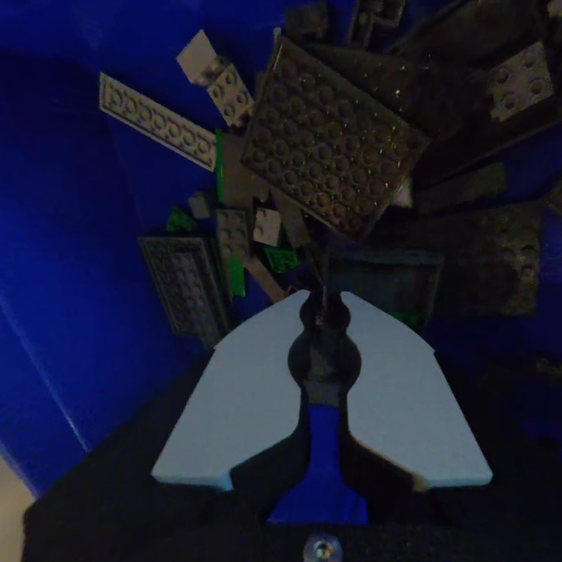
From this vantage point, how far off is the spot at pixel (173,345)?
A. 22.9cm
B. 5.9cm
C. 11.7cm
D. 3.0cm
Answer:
A
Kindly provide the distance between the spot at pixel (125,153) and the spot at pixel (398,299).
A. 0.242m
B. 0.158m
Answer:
B
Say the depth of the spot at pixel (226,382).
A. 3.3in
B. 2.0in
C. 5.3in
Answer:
A
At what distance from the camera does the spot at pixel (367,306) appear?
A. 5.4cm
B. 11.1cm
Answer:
B
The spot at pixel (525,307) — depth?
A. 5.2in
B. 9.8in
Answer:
A
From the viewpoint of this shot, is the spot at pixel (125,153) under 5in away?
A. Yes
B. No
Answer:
B
